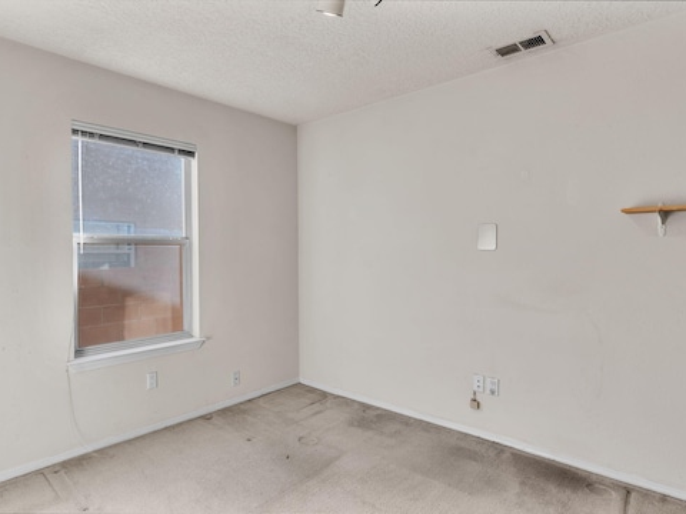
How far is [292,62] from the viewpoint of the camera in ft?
8.53

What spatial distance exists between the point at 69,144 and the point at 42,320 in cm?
109

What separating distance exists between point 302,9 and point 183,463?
8.66 ft

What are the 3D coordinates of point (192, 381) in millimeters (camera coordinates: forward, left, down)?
(3137, 1176, 969)

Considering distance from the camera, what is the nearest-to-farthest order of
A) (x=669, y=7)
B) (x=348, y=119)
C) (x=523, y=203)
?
(x=669, y=7), (x=523, y=203), (x=348, y=119)

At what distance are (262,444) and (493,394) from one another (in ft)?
5.23

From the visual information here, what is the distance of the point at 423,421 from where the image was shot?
10.5 feet

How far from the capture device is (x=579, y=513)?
2.19 meters

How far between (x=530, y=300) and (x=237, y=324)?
2.23m

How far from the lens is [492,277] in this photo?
2.92 m

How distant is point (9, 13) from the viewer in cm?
195

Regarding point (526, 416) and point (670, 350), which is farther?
point (526, 416)

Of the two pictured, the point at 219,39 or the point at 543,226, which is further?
the point at 543,226

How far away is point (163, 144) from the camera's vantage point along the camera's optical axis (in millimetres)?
2947

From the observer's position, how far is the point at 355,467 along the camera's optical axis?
2.53 meters

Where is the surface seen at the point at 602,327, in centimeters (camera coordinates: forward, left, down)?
(254, -148, 41)

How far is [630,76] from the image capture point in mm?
2421

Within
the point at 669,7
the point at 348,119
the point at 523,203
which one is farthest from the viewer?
the point at 348,119

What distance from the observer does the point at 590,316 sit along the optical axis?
8.45 feet

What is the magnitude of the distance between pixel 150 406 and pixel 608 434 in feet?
9.50

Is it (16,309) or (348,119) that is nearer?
(16,309)

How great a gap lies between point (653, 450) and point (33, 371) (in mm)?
3503

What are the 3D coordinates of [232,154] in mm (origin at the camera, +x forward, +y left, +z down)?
(3411, 934, -853)
